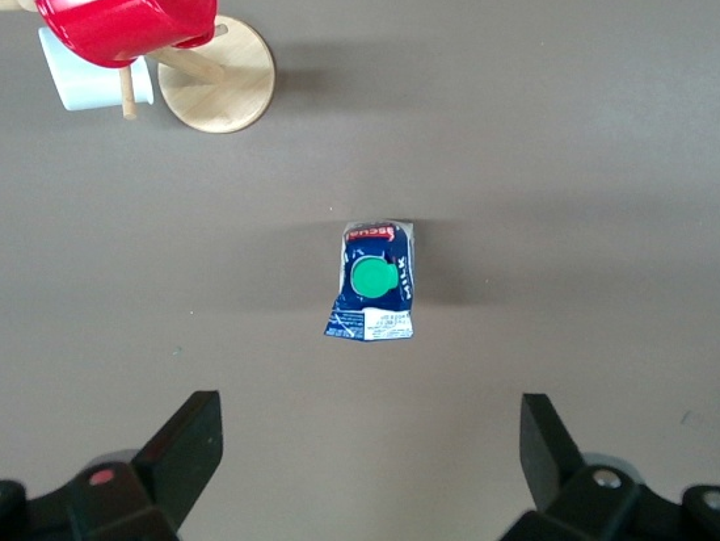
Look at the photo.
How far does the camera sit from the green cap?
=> 39.3 centimeters
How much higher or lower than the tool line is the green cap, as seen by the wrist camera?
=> up 0.8 centimeters
